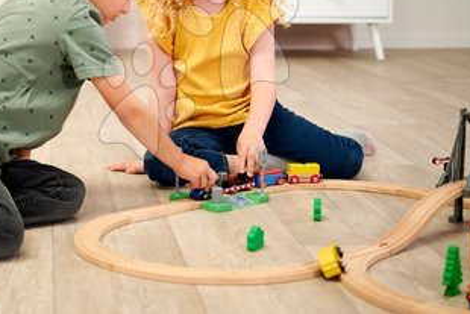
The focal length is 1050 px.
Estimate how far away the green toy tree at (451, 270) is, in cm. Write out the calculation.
Opposite edges: (452, 244), (452, 296)
Real size ≈ 6.2 cm
Size in the image = 296 − 244 = 52 px
Distance = focal length × real size / size in the image = 1050 × 6.2 / 52 = 125.2 cm
